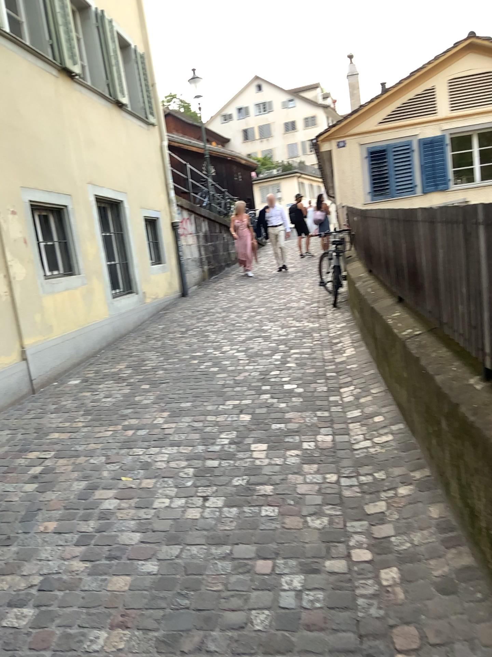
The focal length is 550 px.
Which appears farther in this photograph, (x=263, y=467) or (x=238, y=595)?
(x=263, y=467)

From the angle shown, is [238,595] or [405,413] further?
[405,413]

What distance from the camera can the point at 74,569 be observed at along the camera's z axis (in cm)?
234

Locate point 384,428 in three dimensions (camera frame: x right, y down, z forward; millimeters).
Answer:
(831, 616, 3307)

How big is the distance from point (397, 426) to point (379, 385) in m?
0.81

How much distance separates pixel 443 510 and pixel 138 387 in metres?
3.03

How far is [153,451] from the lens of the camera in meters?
3.44

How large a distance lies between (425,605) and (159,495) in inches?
57.9

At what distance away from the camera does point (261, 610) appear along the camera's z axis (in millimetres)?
2002

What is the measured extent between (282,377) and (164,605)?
8.96ft

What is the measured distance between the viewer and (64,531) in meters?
2.65

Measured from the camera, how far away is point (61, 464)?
3.38 meters

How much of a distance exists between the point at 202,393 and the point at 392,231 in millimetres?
1965

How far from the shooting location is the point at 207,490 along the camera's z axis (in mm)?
2900

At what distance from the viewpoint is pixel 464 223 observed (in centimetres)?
210

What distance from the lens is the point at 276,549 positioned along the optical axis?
235 centimetres

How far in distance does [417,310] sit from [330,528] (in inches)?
53.3

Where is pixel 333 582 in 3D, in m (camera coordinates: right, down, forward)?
(0.33, 0.99, 2.11)

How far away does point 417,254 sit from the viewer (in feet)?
9.61

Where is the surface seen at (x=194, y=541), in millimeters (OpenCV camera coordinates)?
(-235, 965, 2459)
